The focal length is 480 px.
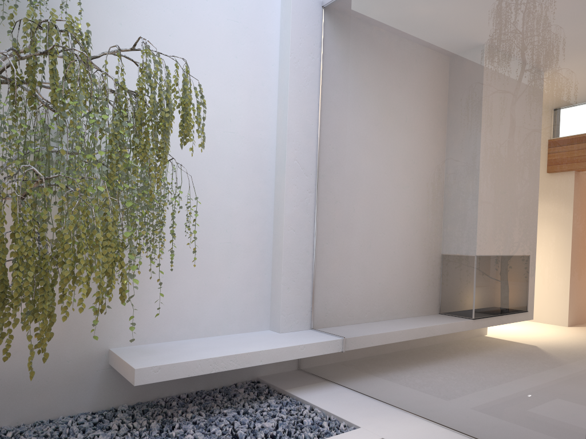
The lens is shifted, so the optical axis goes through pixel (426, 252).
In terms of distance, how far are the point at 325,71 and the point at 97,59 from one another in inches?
63.5

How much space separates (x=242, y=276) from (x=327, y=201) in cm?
92

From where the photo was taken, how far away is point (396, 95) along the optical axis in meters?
3.41

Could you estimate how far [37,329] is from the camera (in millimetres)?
1860

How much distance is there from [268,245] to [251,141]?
34.2 inches

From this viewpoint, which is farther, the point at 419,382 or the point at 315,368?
the point at 315,368

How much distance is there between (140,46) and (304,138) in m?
1.29

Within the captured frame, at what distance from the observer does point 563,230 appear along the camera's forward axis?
2445 mm

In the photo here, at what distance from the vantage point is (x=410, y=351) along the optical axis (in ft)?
10.7

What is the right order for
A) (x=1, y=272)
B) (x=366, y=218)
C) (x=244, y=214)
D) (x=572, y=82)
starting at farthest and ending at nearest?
(x=244, y=214) > (x=366, y=218) > (x=572, y=82) > (x=1, y=272)

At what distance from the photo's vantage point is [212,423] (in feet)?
10.1

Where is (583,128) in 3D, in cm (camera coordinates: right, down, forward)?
(75, -61, 238)

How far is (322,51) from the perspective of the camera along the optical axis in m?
4.13

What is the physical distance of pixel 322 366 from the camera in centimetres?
404

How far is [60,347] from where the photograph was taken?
311cm

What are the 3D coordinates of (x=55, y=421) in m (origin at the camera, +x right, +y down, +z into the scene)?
(-2.36, 1.08, 3.07)

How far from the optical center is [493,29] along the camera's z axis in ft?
9.16

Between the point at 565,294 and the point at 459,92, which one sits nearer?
the point at 565,294

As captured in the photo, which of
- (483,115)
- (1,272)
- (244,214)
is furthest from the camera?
(244,214)

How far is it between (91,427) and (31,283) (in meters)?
1.56

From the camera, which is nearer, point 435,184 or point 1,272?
point 1,272

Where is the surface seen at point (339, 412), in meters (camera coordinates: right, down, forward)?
(-0.58, 1.08, 3.24)

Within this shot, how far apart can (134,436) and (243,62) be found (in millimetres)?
2823
